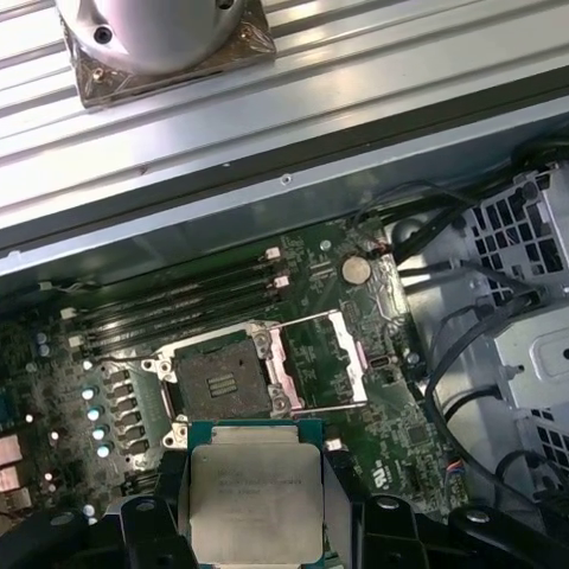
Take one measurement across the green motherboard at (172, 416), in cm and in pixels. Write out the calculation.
Actual size ≈ 28.3 cm
Endpoints: (21, 451), (423, 360)
Size in pixels = sqrt((423 - 21)^2 + (451 - 360)^2) = 412 px
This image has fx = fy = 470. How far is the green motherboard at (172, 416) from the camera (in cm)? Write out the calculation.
Distance = focal length * actual size / size in pixels = 470 * 28.3 / 412 = 32.3 cm
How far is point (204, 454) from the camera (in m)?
0.15
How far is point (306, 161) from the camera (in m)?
0.19
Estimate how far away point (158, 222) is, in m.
0.19
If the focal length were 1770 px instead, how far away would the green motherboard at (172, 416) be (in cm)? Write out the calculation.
Distance = focal length * actual size / size in pixels = 1770 * 28.3 / 412 = 121.6 cm
